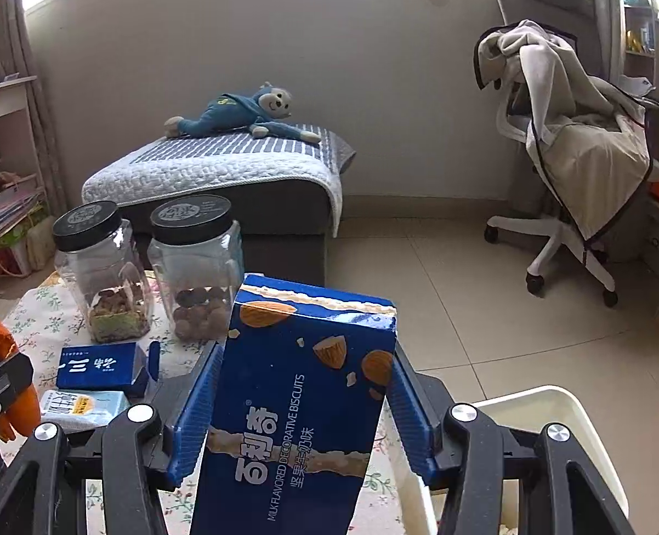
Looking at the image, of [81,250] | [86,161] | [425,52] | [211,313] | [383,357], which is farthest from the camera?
[86,161]

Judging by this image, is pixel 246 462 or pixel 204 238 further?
pixel 204 238

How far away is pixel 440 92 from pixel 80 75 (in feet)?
4.533

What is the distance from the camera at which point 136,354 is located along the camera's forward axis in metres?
0.312

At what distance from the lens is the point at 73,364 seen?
0.936 ft

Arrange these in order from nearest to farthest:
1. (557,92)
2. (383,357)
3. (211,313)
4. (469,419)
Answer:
(469,419)
(383,357)
(211,313)
(557,92)

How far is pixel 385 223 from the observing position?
1.277 meters

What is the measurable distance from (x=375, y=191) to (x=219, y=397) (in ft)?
4.090

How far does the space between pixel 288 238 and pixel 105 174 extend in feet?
1.488

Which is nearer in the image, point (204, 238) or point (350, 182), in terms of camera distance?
point (204, 238)

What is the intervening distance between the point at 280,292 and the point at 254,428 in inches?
1.85

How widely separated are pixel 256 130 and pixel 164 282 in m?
0.573

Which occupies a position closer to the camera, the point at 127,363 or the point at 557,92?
the point at 127,363

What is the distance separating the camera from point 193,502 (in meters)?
0.224

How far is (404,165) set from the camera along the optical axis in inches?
48.57

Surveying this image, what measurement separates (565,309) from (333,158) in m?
0.820

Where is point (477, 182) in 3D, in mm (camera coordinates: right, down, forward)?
(620, -351, 1287)

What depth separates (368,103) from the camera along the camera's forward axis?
109.7 centimetres

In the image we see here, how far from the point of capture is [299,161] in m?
0.618

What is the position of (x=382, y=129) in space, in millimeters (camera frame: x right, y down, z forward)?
(200, -502, 1153)

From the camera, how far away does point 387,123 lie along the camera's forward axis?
3.750 ft

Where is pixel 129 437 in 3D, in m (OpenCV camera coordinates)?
(-0.046, 0.040, 0.062)

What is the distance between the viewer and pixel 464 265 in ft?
3.439
